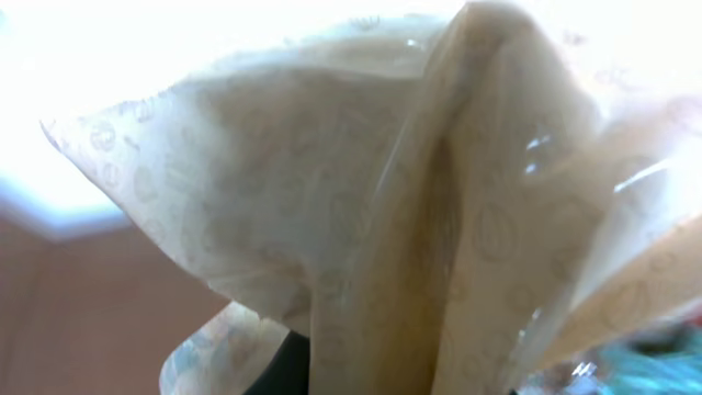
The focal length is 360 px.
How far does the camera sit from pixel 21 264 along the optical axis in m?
0.600

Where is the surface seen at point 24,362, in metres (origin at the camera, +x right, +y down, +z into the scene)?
(-0.510, 0.255, 0.549)

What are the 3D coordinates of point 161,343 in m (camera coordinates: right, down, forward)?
(-0.291, 0.221, 0.536)

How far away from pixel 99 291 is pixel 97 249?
9.1 cm

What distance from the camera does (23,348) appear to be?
0.562 metres

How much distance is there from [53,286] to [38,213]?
13.2 centimetres

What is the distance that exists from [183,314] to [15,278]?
0.978 ft

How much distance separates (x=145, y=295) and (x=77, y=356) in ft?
0.403

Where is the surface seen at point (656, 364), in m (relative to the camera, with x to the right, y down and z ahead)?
(0.316, 0.174, 0.368)

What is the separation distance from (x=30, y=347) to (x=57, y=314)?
55mm

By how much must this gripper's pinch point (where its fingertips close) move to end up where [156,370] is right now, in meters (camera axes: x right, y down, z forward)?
(-0.287, 0.218, 0.420)

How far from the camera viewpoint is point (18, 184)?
0.541 metres

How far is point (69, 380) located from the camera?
52.5 cm

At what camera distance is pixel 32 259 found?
621 millimetres

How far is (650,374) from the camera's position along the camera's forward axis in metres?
0.364

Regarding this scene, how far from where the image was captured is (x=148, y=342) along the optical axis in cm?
54.0

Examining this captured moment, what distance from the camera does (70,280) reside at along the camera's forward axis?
2.039 ft

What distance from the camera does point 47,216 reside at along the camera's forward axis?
60.9 cm

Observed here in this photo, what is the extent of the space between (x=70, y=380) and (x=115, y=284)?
0.147m
